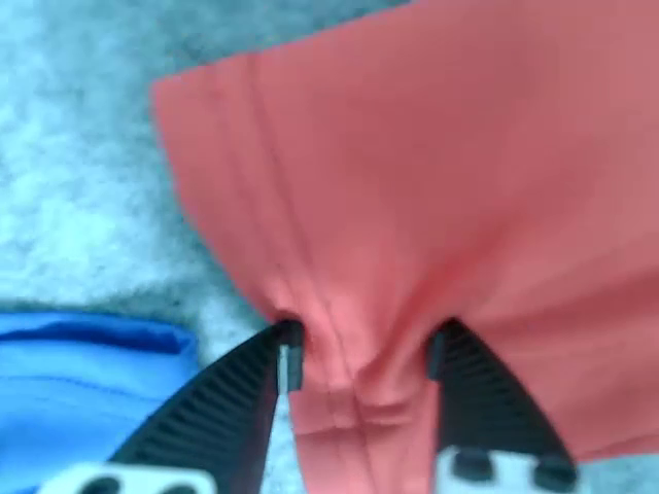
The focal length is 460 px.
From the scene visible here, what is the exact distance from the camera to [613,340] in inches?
4.78

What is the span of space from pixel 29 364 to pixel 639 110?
0.14 metres

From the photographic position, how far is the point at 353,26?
0.08m

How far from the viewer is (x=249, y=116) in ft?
0.30

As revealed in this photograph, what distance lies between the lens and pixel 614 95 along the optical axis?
90 mm

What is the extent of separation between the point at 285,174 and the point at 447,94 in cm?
3.5

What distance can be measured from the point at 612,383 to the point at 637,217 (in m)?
0.05

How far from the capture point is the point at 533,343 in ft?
0.40

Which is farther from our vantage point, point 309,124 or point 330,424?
point 330,424

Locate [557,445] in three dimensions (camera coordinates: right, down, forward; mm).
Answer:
(39, 33, 78)

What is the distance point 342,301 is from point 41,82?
74 mm

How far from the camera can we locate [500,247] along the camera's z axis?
10.7cm

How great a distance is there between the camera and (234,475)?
0.267 ft

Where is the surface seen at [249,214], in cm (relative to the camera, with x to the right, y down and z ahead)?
(-1.7, -0.7, 9.9)

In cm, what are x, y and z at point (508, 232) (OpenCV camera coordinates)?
(4.1, -0.4, 10.5)

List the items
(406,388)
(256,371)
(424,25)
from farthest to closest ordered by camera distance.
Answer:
(406,388) → (256,371) → (424,25)

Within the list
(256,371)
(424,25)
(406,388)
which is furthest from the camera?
(406,388)

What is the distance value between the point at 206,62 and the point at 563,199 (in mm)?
79

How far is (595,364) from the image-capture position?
0.13 metres

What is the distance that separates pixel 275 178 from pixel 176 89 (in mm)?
25

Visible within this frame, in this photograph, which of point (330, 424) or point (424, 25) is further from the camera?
point (330, 424)

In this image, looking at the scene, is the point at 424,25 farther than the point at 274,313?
No

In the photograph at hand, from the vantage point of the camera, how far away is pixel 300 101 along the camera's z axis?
0.09m
